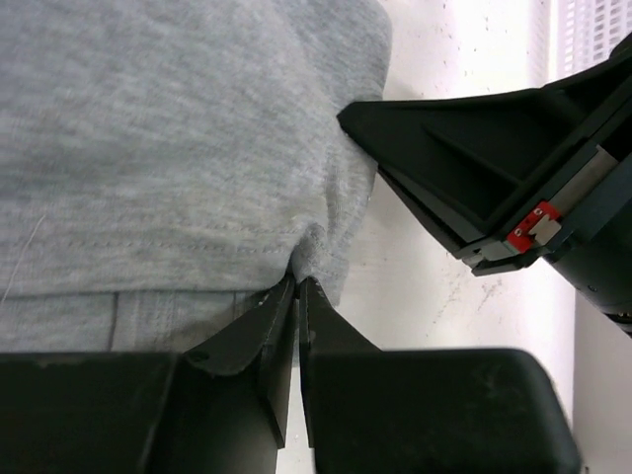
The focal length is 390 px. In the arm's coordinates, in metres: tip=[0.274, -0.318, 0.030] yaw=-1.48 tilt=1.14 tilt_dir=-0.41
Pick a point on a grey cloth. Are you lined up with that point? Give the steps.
Grey cloth: at (179, 129)
Spot straight below the gripper: (296, 285)
Offset right in the image ≈ -0.050 m
Offset up in the image ≈ 0.050 m
Image right, in the arm's axes = (cos(yaw), sin(yaw)) = (cos(-1.48), sin(-1.48)) = (0.091, -0.996)
Image up, in the arm's axes = (-sin(yaw), cos(yaw)) = (0.996, 0.091)
Move = offset right × image right + offset up × image up = -0.050 × (0.091, -0.996) + 0.050 × (0.996, 0.091) = (0.045, 0.054) m
Target = tip + move = (0.274, -0.318) + (0.045, 0.054) = (0.319, -0.264) m
Distance to move = √(0.045² + 0.054²) = 0.070 m
Lined up (within 0.02 m)? 0.070 ≥ 0.02, so no
